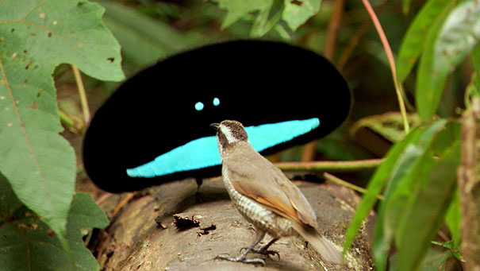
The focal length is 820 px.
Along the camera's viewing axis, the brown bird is 36.0 in out.
